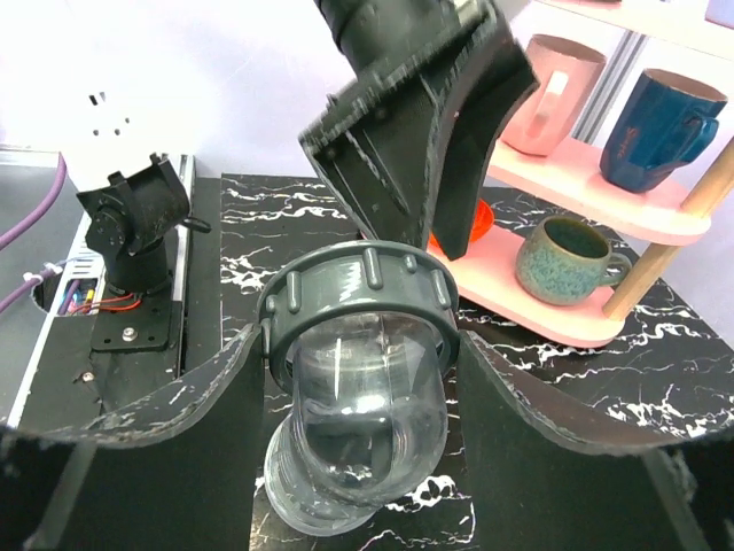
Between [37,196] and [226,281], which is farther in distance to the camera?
[37,196]

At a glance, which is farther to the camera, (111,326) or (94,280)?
(94,280)

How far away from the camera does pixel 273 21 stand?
0.62 metres

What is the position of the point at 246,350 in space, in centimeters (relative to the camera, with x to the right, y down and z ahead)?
(-3.4, 1.9, 12.0)

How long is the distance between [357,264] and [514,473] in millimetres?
65

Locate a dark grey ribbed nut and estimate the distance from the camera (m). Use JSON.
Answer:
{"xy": [356, 287], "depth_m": 0.121}

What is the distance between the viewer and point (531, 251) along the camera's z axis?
0.57 meters

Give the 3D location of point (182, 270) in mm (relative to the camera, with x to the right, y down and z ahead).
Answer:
(-225, -12, 535)

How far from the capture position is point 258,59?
0.65 meters

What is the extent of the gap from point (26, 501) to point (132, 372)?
1.415 feet

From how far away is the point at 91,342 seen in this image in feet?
1.43

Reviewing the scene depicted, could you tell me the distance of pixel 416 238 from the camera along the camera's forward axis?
0.672 ft

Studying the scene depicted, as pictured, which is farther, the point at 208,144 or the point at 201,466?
the point at 208,144

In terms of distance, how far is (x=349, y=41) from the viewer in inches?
8.86

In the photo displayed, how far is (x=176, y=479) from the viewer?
73mm

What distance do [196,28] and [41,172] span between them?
300 mm

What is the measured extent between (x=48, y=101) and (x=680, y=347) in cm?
78.1

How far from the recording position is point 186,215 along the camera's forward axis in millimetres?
456

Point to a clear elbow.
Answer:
(361,425)
